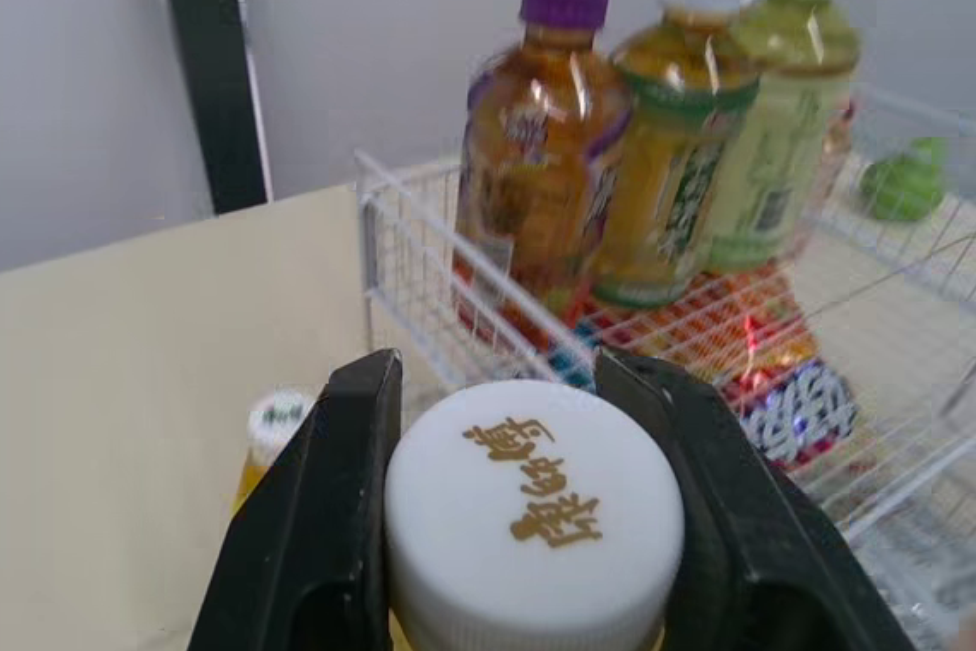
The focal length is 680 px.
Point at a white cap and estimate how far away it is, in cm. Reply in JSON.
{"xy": [535, 502], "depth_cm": 6.9}
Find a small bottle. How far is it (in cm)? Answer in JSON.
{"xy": [690, 79], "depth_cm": 24.4}
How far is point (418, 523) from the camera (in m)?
0.07
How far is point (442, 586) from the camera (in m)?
0.06
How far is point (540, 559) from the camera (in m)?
0.06
